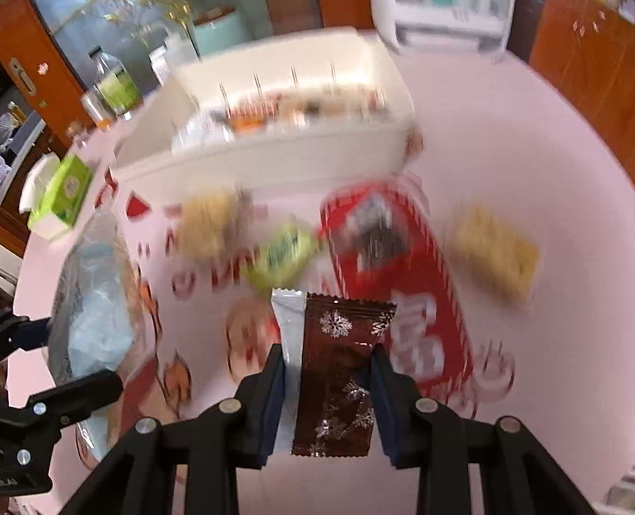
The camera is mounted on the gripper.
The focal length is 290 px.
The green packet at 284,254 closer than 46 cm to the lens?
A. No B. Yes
B.
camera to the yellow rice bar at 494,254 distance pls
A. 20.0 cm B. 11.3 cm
A.
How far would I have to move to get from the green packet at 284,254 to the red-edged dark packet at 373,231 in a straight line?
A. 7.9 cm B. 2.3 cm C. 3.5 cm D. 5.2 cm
A.
